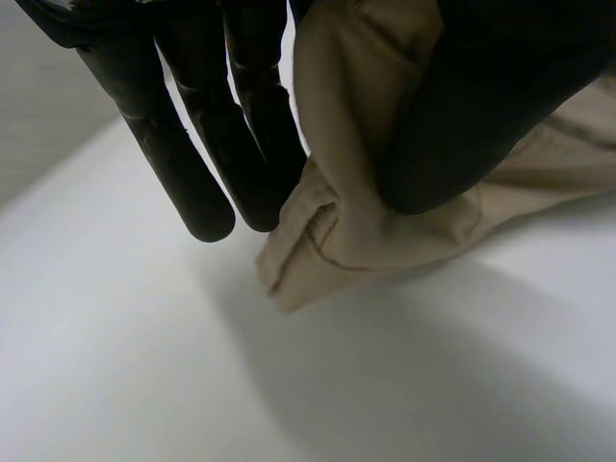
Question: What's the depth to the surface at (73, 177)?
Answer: Roughly 0.516 m

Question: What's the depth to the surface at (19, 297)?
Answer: Roughly 0.405 m

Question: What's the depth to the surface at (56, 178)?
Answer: Roughly 0.531 m

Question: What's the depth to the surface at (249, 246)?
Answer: Roughly 0.347 m

